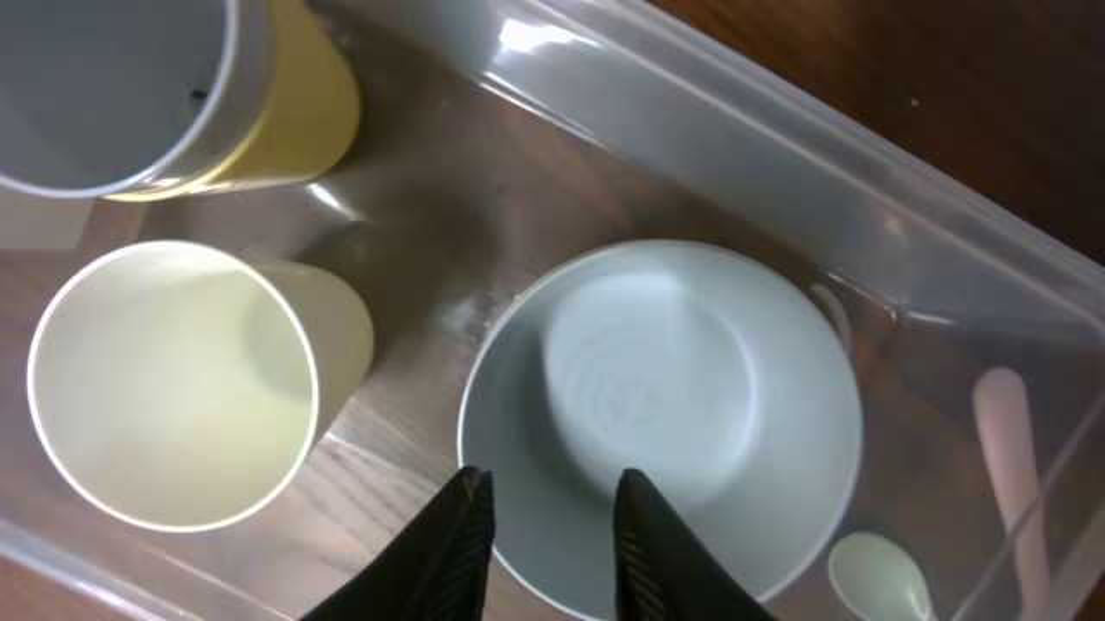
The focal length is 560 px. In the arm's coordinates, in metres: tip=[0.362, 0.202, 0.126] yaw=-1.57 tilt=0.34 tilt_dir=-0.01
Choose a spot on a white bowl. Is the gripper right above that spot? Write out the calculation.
White bowl: at (662, 363)
Where the gripper would land: (547, 365)
Error right in the picture ≈ 0.047 m
Error up in the picture ≈ 0.001 m
Picture right, in the arm's axes = (cos(yaw), sin(yaw)) = (cos(-1.57), sin(-1.57)) = (0.001, -1.000)
Picture up, in the arm's axes = (-sin(yaw), cos(yaw)) = (1.000, 0.001)
Move = error right × picture right + error up × picture up = 0.047 × (0.001, -1.000) + 0.001 × (1.000, 0.001) = (0.001, -0.047) m
Target = tip + move = (0.362, 0.202) + (0.001, -0.047) = (0.363, 0.155) m
Length of the move = √(0.001² + (-0.047)²) = 0.047 m
Lined up (within 0.02 m)? 0.047 ≥ 0.02, so no
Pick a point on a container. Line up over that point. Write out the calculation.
Container: at (574, 130)
Where the gripper would land: (547, 365)
Error right in the picture ≈ 0.010 m
Error up in the picture ≈ 0.094 m
Picture right, in the arm's axes = (cos(yaw), sin(yaw)) = (cos(-1.57), sin(-1.57)) = (0.001, -1.000)
Picture up, in the arm's axes = (-sin(yaw), cos(yaw)) = (1.000, 0.001)
Move = error right × picture right + error up × picture up = 0.010 × (0.001, -1.000) + 0.094 × (1.000, 0.001) = (0.094, -0.010) m
Target = tip + move = (0.362, 0.202) + (0.094, -0.010) = (0.456, 0.192) m
Length of the move = √(0.094² + (-0.010)²) = 0.095 m
Already lined up (within 0.02 m)? 0.095 ≥ 0.02, so no
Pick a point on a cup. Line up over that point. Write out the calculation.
Cup: at (235, 337)
Where the gripper would land: (547, 365)
Error right in the picture ≈ -0.127 m
Error up in the picture ≈ 0.010 m
Picture right, in the arm's axes = (cos(yaw), sin(yaw)) = (cos(-1.57), sin(-1.57)) = (0.001, -1.000)
Picture up, in the arm's axes = (-sin(yaw), cos(yaw)) = (1.000, 0.001)
Move = error right × picture right + error up × picture up = -0.127 × (0.001, -1.000) + 0.010 × (1.000, 0.001) = (0.010, 0.127) m
Target = tip + move = (0.362, 0.202) + (0.010, 0.127) = (0.372, 0.329) m
Length of the move = √(0.010² + 0.127²) = 0.127 m
Already lined up (within 0.02 m)? 0.127 ≥ 0.02, so no
